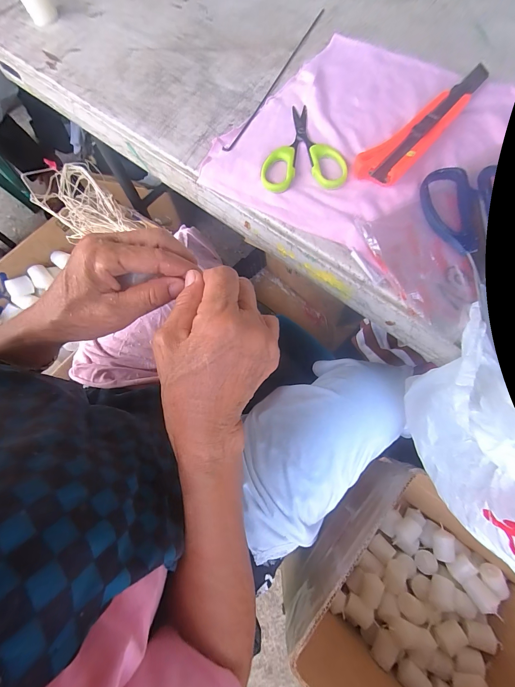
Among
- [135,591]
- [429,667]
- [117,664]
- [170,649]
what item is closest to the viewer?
[117,664]

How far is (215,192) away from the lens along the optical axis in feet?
0.934

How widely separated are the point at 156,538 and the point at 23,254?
27.64 inches

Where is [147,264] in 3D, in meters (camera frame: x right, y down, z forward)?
(-0.077, -0.056, 0.202)

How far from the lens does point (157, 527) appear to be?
170mm

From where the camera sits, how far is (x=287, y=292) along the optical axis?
81.1 cm

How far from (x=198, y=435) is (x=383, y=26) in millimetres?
487

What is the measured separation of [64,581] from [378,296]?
259mm

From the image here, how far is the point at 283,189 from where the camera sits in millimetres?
263

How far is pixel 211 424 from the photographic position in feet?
0.583

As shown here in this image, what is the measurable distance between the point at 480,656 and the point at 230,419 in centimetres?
70.7

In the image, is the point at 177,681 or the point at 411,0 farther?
the point at 411,0

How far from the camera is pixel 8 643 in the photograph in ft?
0.318

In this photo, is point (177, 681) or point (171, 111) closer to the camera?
point (177, 681)

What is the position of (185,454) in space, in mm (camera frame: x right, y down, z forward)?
(-45, 69, 178)

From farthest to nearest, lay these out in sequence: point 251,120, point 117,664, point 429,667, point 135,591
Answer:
1. point 429,667
2. point 251,120
3. point 135,591
4. point 117,664

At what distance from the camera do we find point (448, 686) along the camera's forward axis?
0.495 m

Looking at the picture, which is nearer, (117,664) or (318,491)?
(117,664)

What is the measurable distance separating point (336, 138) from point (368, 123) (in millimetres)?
41

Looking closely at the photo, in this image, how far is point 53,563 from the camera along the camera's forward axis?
117 mm

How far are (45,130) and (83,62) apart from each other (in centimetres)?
107.5

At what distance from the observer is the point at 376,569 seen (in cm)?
55.8

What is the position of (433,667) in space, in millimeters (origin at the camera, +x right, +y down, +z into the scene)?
(306, 565, 499)
